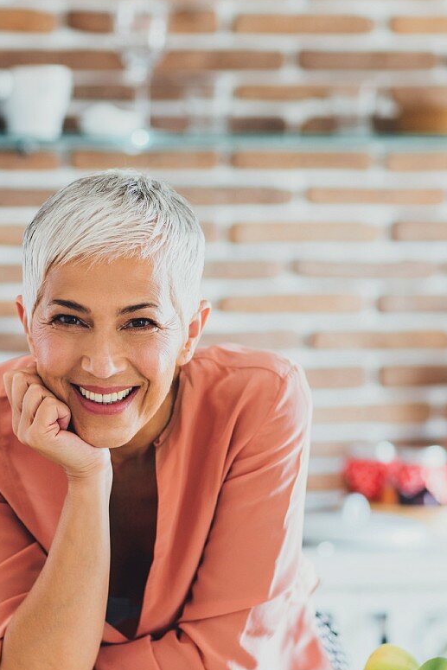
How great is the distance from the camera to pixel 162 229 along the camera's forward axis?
1.51 m

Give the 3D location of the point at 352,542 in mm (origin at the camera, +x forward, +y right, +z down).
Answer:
(2675, 292, 470)

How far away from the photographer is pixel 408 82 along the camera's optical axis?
3.11m

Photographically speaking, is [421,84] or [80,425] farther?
[421,84]

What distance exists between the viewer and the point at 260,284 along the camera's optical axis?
307 centimetres

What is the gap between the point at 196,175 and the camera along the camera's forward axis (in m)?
3.04

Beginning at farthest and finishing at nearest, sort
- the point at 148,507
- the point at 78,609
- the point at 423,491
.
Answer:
the point at 423,491 > the point at 148,507 > the point at 78,609

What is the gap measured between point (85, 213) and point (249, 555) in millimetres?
488

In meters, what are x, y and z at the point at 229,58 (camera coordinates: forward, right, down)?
(3.04, 0.02, -0.70)

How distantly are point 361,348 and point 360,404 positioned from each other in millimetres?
146

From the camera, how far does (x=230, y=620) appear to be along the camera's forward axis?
1525 millimetres

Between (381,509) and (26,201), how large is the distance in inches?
45.9

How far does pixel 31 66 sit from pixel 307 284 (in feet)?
2.91

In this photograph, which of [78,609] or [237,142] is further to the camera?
[237,142]

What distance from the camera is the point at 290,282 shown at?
3.09m

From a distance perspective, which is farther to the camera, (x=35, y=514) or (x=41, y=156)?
(x=41, y=156)

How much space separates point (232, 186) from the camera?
305 cm

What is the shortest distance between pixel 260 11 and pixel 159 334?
5.73 ft

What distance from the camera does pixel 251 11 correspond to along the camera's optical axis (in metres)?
3.03

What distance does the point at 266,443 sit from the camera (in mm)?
1598

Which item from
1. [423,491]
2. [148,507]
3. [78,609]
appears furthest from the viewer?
[423,491]

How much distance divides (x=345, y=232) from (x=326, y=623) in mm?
1370

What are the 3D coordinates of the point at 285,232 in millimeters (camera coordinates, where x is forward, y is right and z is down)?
(3070, 161, -265)
